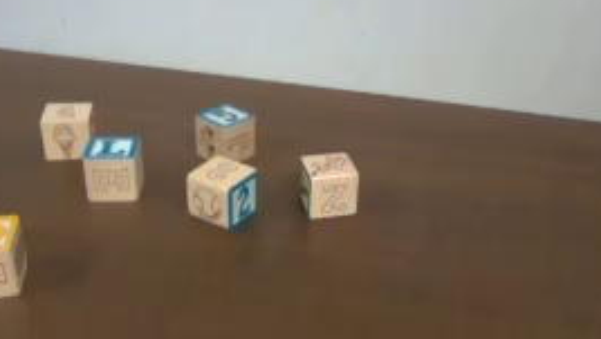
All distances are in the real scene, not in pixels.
Distance (the spot at pixel x=153, y=182, the spot at pixel x=77, y=254)	86 millimeters
Euclidean distance the spot at pixel x=57, y=113 to the spot at pixel x=202, y=266	170 millimeters
the spot at pixel x=267, y=37 z distance from camera	630 millimeters
